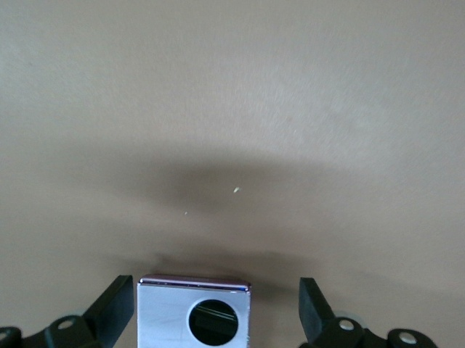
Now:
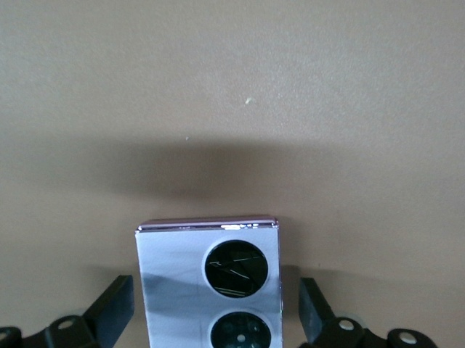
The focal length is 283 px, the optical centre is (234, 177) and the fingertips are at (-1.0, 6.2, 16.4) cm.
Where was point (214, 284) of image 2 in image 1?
[195, 332]
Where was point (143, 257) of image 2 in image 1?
[142, 304]
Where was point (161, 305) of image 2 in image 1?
[150, 344]
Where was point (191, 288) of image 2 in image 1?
[176, 334]
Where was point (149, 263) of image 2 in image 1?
[145, 310]
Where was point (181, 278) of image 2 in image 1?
[169, 325]
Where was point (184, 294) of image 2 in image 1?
[170, 338]
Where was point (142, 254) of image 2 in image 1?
[141, 302]
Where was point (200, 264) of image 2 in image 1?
[185, 316]
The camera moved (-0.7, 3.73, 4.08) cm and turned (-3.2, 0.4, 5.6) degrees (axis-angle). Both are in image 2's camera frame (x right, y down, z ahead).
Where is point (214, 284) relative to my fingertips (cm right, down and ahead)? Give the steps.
Same point in image 1: (195, 332)
Lens distortion: small, but there's too little parallax to triangulate reliably
Depth by eye: about 14.6 cm
Right of the camera = (x - centre x) * depth / focal length = (214 - 234) * 14.6 / 283 = -1.0 cm
Down from the camera = (y - centre y) * depth / focal length = (284 - 177) * 14.6 / 283 = 5.5 cm
From the fingertips = (right, down, depth) - fingertips = (-1.0, 5.5, 14.6) - (-1.0, 6.2, 16.4) = (0.0, -0.7, -1.8) cm
Is that point where the fingertips would close? yes
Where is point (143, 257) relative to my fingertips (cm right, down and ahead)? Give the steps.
Same point in image 1: (142, 304)
Lens distortion: small, but there's too little parallax to triangulate reliably
Depth by eye: about 14.5 cm
Right of the camera = (x - centre x) * depth / focal length = (143 - 234) * 14.5 / 283 = -4.7 cm
Down from the camera = (y - centre y) * depth / focal length = (257 - 177) * 14.5 / 283 = 4.1 cm
From the fingertips = (right, down, depth) - fingertips = (-4.7, 4.1, 14.5) - (-1.0, 6.2, 16.4) = (-3.7, -2.1, -1.9) cm
Is that point where the fingertips would close? no
